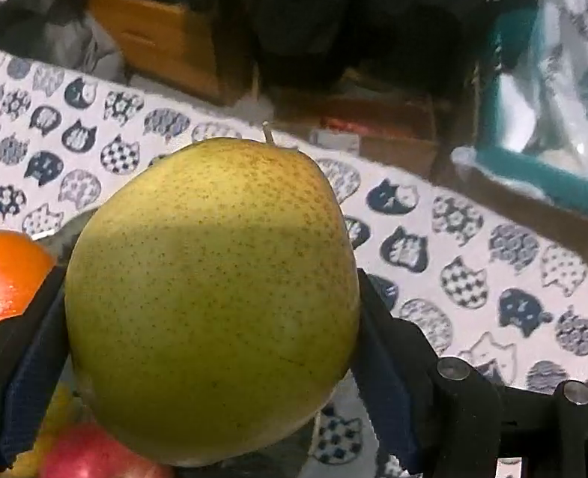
Operator: Tell me the distance from the camera to point column 422, row 261. In centimetres, please.
Robot: around 31.6 centimeters
Operator: please estimate depth for point column 406, row 299
In centimetres, please.
Robot: around 30.1 centimeters
Operator: Identify whichever of point column 584, row 85 and point column 427, row 261 lies farther from the camera.
Robot: point column 584, row 85
Operator: Tell me by how much point column 87, row 22 is farther from the camera than point column 85, row 321. In centimetres, please.
Robot: around 72.1 centimeters
Operator: Does point column 249, row 38 lie beyond 140 centimeters of the camera? (yes/no)
Robot: no
Operator: Between point column 406, row 299 and point column 584, row 85, how far is it, in centimetres?
Robot: around 34.2 centimeters
